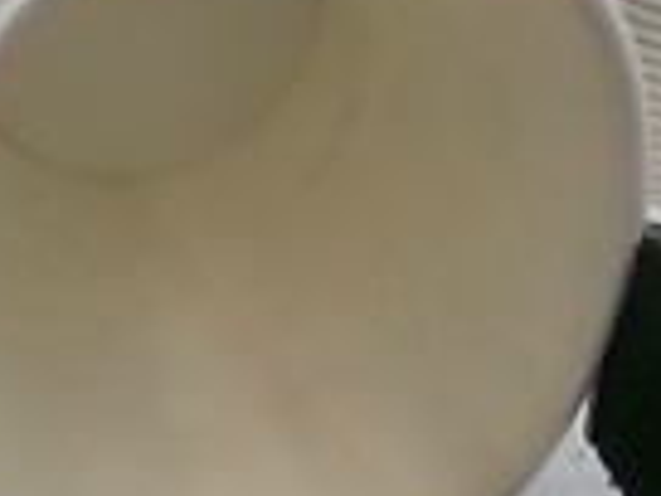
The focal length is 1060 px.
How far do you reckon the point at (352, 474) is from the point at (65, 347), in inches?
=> Roughly 1.4in in a straight line.
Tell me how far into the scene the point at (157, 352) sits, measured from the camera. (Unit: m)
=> Somewhere near 0.132m.
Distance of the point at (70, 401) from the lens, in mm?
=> I'd say 111mm.
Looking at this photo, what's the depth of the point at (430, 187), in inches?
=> That's 4.9in.
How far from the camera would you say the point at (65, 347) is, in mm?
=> 119mm from the camera.
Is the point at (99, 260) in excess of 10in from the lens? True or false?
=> false
